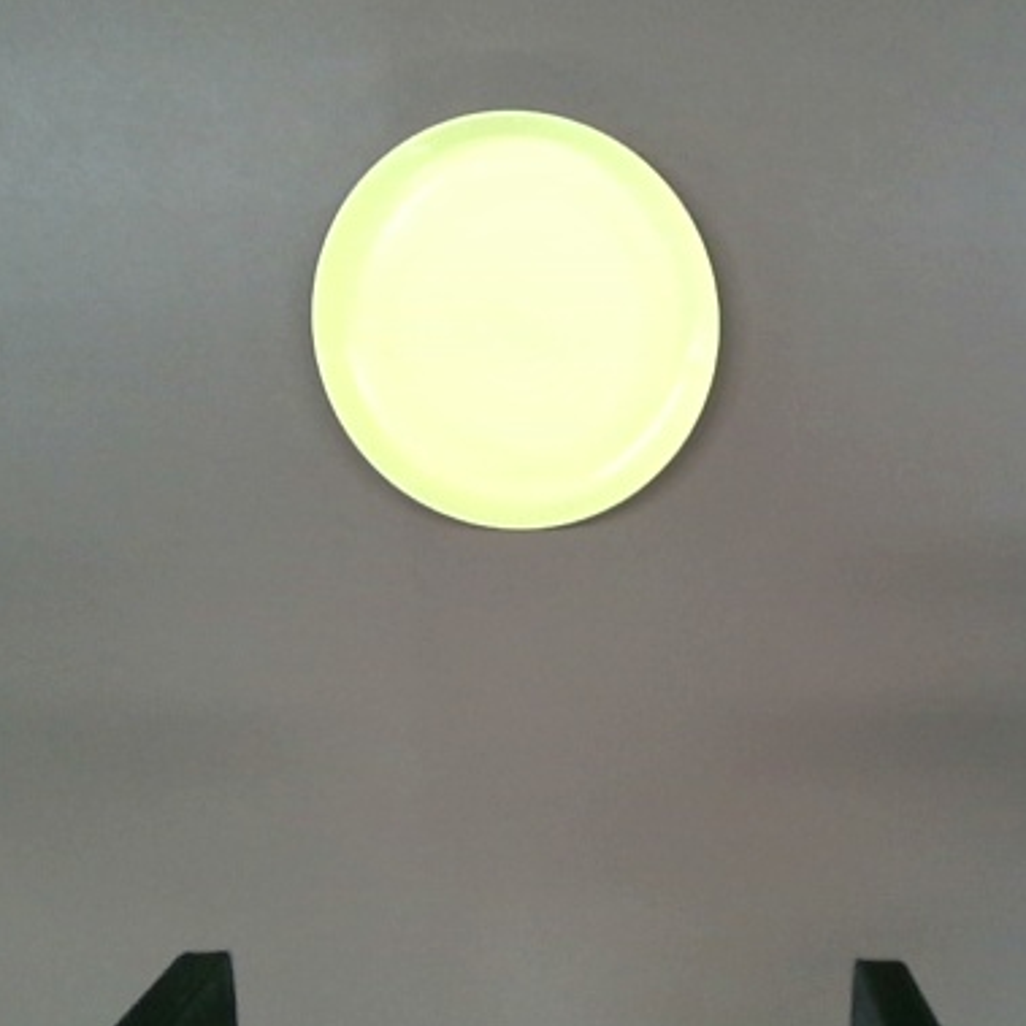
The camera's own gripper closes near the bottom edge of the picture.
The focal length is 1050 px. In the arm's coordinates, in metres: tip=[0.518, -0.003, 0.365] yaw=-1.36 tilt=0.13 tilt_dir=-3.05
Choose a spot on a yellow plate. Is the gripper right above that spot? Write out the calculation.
Yellow plate: pixel (513, 301)
Spot straight below the gripper: (605, 545)
Error right in the picture ≈ -0.041 m
Error up in the picture ≈ 0.116 m
Picture right, in the arm's axes = (cos(yaw), sin(yaw)) = (cos(-1.36), sin(-1.36)) = (0.209, -0.978)
Picture up, in the arm's axes = (-sin(yaw), cos(yaw)) = (0.978, 0.209)
Move = error right · picture right + error up · picture up = -0.041 · (0.209, -0.978) + 0.116 · (0.978, 0.209) = (0.105, 0.064) m
Target = tip + move = (0.518, -0.003) + (0.105, 0.064) = (0.623, 0.061) m
Length of the move = √(0.105² + 0.064²) = 0.123 m
Lined up (within 0.02 m)? 0.123 ≥ 0.02, so no
